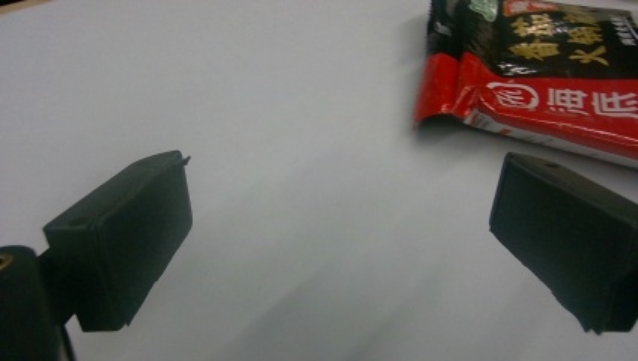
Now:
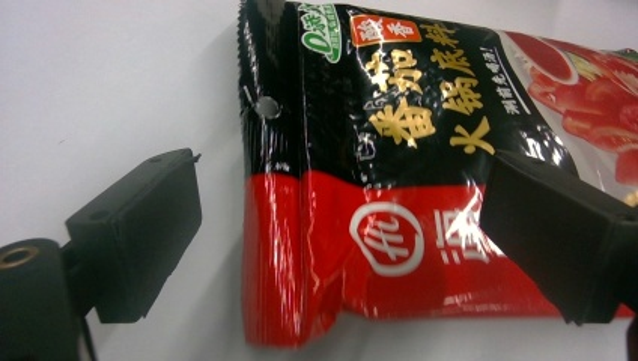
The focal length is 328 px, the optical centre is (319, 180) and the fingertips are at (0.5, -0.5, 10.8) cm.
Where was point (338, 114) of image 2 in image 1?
[487, 42]
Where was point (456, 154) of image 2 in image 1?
[573, 63]
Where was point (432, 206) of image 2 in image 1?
[549, 87]
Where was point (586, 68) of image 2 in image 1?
out of view
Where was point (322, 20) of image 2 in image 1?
[485, 1]
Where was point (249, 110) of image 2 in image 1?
[432, 32]
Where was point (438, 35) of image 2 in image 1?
[573, 9]
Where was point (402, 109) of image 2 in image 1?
[535, 43]
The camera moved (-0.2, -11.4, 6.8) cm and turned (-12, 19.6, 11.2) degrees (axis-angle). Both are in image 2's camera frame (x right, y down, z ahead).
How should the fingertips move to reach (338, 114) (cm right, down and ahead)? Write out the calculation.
In image 1: (487, 42)
Lens distortion: small
With the camera's turn undone = (487, 42) rotated by (12, -19.6, -11.2) degrees = (338, -50)
Shift in y = -50 − 114 = -164 px
Pixels from centre = -50 − 180 = -230 px
Depth = (focal length × move down − pixels from centre × move ahead) ÷ shift = (328 × (-11.4) − (-230) × 6.8) ÷ (-164) = (-3739.2 − (-1564)) ÷ (-164) = -2175.2 ÷ (-164) = 13.3 cm
Right of the camera = (x − centre x) × depth ÷ focal length = (338 − 319) × 13.3 ÷ 328 = 0.8 cm
Down from the camera = (y − centre y) × depth ÷ focal length = (114 − 180) × 13.3 ÷ 328 = -2.7 cm
Offset = (right, down, depth) − fingertips = (0.8, -2.7, 13.3) − (0.5, -0.5, 10.8) = (0.3, -2.2, 2.5) cm
Would the fingertips close on that exact spot? no
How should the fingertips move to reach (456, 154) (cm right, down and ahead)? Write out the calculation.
In image 1: (573, 63)
Lens distortion: small
With the camera's turn undone = (573, 63) rotated by (12, -19.6, -11.2) degrees = (413, -29)
Shift in y = -29 − 154 = -183 px
Pixels from centre = -29 − 180 = -209 px
Depth = (focal length × move down − pixels from centre × move ahead) ÷ shift = (328 × (-11.4) − (-209) × 6.8) ÷ (-183) = (-3739.2 − (-1421.2)) ÷ (-183) = -2318 ÷ (-183) = 12.7 cm
Right of the camera = (x − centre x) × depth ÷ focal length = (456 − 319) × 12.7 ÷ 328 = 5.3 cm
Down from the camera = (y − centre y) × depth ÷ focal length = (154 − 180) × 12.7 ÷ 328 = -1.0 cm
Offset = (right, down, depth) − fingertips = (5.3, -1.0, 12.7) − (0.5, -0.5, 10.8) = (4.8, -0.5, 1.9) cm
Would the fingertips close on that exact spot? no
